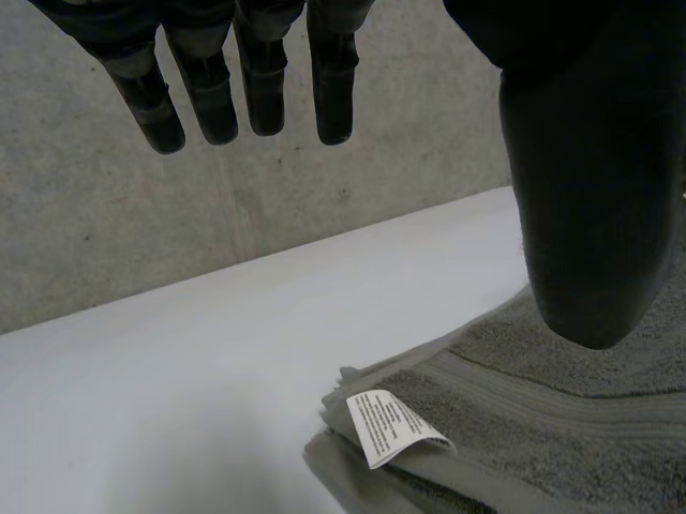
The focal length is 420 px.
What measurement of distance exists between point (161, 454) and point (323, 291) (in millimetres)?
284

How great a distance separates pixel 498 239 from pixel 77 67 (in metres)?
0.626

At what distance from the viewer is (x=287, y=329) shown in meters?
0.432

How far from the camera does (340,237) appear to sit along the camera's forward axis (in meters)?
0.773

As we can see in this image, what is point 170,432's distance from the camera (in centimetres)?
28.8

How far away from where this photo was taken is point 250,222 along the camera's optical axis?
0.707 metres

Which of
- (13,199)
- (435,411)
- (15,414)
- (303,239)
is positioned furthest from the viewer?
(303,239)

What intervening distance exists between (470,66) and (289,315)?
699mm

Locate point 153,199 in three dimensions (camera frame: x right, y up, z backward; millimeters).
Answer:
(-284, 91, -626)

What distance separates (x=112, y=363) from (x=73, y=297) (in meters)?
0.243

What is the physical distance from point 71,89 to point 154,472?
52.6 centimetres

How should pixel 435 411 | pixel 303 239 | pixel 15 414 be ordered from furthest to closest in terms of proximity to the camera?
pixel 303 239 → pixel 15 414 → pixel 435 411

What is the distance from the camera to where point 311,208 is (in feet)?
2.483

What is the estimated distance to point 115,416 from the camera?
1.056ft

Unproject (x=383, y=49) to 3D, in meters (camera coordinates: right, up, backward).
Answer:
(0.071, 0.386, -0.766)

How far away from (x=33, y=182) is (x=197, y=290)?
0.253m

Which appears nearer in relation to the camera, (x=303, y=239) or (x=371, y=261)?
(x=371, y=261)

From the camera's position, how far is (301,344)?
395mm

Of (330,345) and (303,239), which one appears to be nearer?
(330,345)

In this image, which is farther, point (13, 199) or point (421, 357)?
point (13, 199)

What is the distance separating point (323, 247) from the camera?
0.725 metres

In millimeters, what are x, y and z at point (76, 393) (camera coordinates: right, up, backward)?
(-236, -118, -368)

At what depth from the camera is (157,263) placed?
2.118ft
